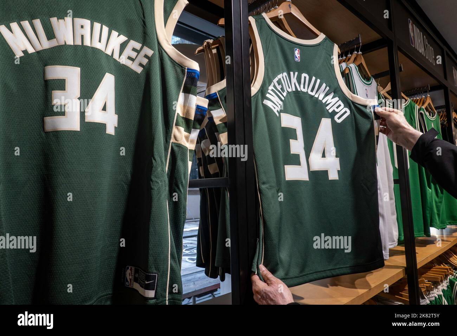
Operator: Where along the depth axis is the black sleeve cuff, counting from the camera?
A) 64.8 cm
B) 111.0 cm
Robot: B
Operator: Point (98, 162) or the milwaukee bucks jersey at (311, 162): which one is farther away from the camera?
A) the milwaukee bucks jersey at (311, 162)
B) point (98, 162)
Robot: A
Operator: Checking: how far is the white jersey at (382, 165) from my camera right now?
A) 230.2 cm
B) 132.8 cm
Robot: B
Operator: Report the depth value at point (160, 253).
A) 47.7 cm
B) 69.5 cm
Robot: B
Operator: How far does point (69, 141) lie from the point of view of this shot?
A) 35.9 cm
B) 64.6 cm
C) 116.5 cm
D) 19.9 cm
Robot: B
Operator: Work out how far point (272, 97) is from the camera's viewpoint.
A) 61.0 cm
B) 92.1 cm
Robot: B
